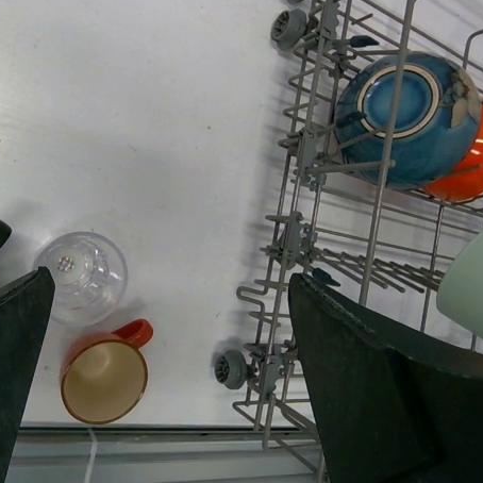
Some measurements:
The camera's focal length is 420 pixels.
Which side of the gripper, left or right, faces away from the small orange cup at pixel 103,382 in the camera image?
right
Splitting the image down the middle, would the right piece hold less or more of the small orange cup at pixel 103,382 than the left piece?
less
